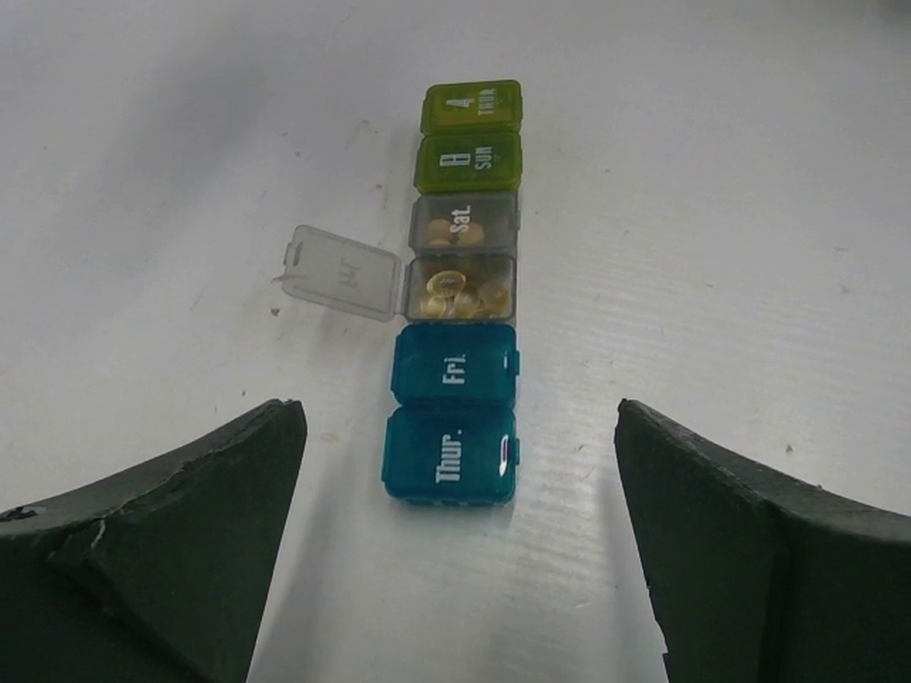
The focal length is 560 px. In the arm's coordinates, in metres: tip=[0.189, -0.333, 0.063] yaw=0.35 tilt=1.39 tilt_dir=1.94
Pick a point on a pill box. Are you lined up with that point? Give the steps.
Pill box: pixel (453, 458)
Spot straight below the gripper: (465, 439)
Gap right in the image ≈ -0.003 m
Gap up in the image ≈ -0.005 m
Image right, in the arm's axes = (cos(yaw), sin(yaw)) = (cos(0.35), sin(0.35)) = (0.939, 0.343)
Image up, in the arm's axes = (-sin(yaw), cos(yaw)) = (-0.343, 0.939)
Move = gap right * image right + gap up * image up = -0.003 * (0.939, 0.343) + (-0.005) * (-0.343, 0.939) = (-0.001, -0.006) m
Goal = tip + move = (0.189, -0.333) + (-0.001, -0.006) = (0.188, -0.339) m
Distance to move = sqrt((-0.001)^2 + (-0.006)^2) = 0.006 m
Lined up (within 0.02 m)? 0.006 < 0.02, so yes
